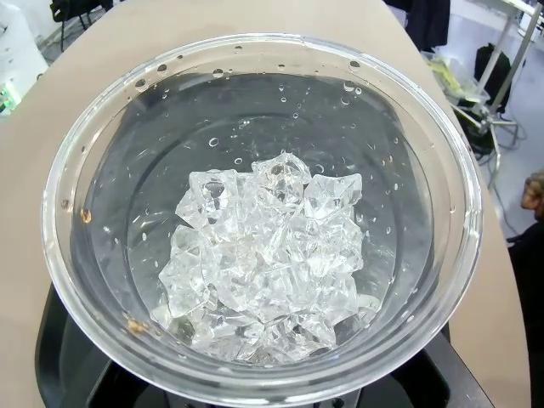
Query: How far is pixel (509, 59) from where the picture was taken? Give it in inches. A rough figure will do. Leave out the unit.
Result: 62
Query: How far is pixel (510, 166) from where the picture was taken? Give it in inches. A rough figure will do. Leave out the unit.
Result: 58
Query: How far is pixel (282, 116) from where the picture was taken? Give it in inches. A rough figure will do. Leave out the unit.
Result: 5
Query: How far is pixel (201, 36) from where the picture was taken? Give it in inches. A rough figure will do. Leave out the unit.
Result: 16
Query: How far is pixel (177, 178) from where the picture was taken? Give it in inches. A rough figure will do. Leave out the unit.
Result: 5
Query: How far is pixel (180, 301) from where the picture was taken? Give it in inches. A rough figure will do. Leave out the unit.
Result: 4
